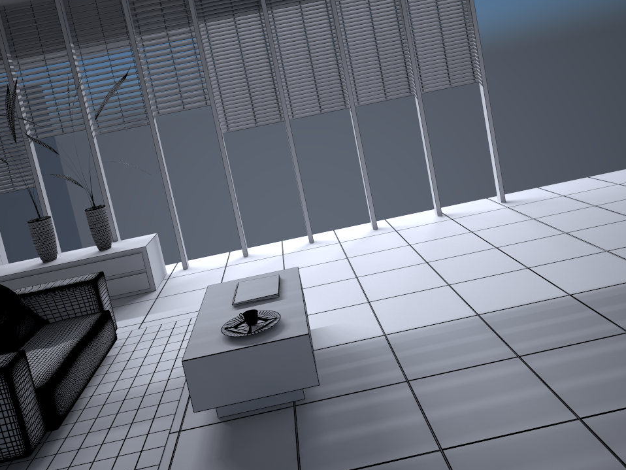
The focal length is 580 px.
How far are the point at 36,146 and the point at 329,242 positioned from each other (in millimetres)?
13603

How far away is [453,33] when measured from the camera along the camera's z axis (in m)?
5.99

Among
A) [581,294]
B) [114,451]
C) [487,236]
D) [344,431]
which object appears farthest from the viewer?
[487,236]

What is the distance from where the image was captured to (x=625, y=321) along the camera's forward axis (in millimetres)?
3273

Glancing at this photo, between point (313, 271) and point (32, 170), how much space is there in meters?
3.12

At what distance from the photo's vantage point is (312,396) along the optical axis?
3170 mm

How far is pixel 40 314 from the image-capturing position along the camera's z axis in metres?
4.29

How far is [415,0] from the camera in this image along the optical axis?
589 cm

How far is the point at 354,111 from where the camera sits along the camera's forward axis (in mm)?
5992

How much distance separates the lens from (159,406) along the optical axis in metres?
3.40

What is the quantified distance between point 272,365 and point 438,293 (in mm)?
1650

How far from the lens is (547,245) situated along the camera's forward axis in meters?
4.72

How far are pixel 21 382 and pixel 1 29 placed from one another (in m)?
4.16

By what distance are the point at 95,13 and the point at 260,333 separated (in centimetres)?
430

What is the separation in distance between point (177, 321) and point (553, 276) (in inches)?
112

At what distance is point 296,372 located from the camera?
3015 millimetres

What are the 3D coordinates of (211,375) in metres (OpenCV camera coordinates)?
(-0.51, 0.70, 2.98)

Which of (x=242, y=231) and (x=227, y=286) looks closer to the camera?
(x=227, y=286)

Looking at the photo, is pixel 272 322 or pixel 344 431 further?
pixel 272 322

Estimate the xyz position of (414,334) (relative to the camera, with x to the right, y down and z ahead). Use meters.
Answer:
(0.62, 0.60, 3.64)

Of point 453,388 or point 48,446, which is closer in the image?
point 453,388

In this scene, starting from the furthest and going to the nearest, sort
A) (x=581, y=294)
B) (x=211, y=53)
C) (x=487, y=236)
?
(x=211, y=53) > (x=487, y=236) > (x=581, y=294)

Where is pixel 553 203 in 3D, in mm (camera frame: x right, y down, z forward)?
(2449, -323, 5902)
